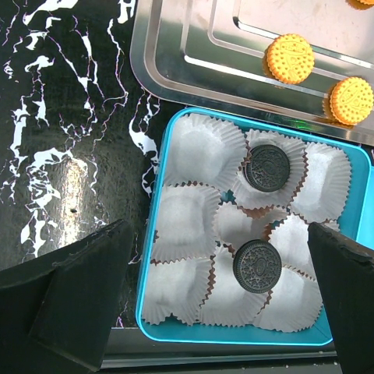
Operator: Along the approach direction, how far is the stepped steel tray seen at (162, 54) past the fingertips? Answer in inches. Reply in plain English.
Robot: The fingertips would draw level with the stepped steel tray seen at (162, 54) after a forward move of 7.3 inches.
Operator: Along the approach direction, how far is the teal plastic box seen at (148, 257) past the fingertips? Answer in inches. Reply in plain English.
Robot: The fingertips would draw level with the teal plastic box seen at (148, 257) after a forward move of 1.0 inches.
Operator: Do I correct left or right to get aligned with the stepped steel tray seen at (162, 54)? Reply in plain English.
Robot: To center on the stepped steel tray seen at (162, 54), the arm must translate left.
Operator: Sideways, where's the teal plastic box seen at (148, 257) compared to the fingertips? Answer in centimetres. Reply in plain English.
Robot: For the fingers to line up with the teal plastic box seen at (148, 257), the hand should shift 5.6 centimetres to the left.
